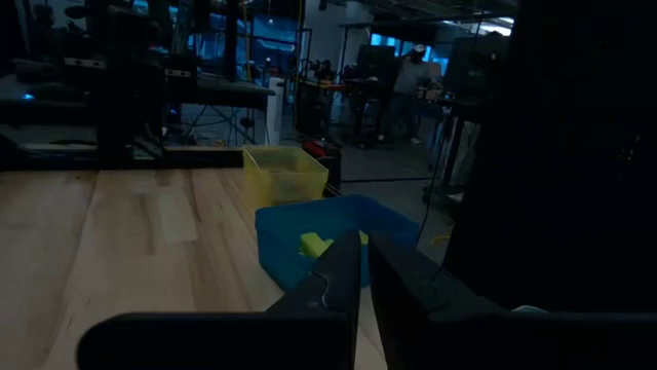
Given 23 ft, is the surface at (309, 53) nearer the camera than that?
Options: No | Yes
Yes
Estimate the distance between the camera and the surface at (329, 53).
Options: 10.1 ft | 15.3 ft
15.3 ft
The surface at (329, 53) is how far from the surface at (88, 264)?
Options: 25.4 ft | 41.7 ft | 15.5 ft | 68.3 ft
15.5 ft
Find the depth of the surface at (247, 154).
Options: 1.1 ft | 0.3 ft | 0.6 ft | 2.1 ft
2.1 ft
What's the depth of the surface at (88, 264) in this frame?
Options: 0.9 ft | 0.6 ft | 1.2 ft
1.2 ft
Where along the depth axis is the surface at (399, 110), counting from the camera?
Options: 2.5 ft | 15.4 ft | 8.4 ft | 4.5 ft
15.4 ft
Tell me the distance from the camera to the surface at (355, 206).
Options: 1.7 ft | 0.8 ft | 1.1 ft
1.7 ft
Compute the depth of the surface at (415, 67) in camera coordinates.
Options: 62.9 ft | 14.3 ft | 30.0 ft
14.3 ft
